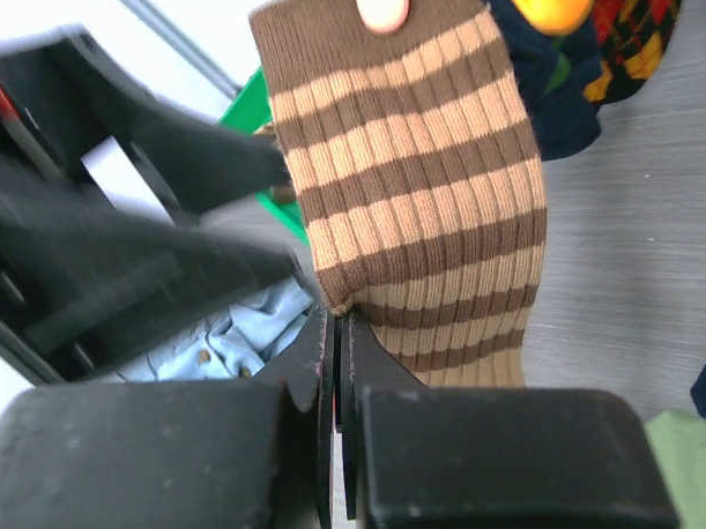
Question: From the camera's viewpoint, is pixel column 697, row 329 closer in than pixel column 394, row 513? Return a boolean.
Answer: False

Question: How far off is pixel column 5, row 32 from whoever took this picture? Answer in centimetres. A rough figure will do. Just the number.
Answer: 62

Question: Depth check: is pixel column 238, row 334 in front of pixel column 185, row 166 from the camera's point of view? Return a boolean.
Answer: False

